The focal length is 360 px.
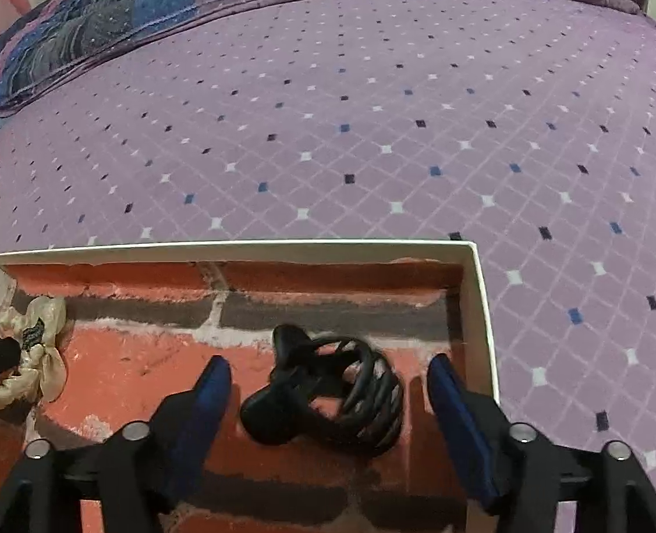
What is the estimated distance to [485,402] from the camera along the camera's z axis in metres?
0.086

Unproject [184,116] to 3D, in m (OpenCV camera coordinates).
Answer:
(-0.133, -0.141, 0.297)

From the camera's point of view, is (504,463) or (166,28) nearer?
(504,463)

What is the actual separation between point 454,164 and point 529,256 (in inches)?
2.96

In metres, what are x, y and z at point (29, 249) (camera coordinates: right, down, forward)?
(-0.256, -0.016, 0.231)

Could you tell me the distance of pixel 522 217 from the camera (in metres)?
0.172

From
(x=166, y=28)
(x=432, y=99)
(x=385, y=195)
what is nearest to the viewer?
(x=385, y=195)

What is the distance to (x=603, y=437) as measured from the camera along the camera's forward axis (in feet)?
0.336

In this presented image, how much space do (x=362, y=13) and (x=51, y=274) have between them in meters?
0.505

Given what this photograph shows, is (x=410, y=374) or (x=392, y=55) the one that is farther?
(x=392, y=55)

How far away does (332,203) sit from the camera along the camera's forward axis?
0.651 feet

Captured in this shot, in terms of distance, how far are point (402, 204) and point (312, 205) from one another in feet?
0.163

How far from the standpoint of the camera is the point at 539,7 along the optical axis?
0.425 metres

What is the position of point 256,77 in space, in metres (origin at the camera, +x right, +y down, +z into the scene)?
(-0.072, -0.190, 0.322)

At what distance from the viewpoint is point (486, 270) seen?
15.9 centimetres

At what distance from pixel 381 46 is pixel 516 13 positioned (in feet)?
0.944

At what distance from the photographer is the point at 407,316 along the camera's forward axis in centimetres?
15.2

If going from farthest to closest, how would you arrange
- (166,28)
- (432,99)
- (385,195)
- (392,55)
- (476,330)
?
(166,28)
(392,55)
(432,99)
(385,195)
(476,330)

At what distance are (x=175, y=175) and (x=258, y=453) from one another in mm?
199

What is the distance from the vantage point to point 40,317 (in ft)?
0.482

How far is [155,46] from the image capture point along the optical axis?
1.804 feet

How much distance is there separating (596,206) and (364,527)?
206 millimetres

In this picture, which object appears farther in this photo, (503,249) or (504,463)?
(503,249)
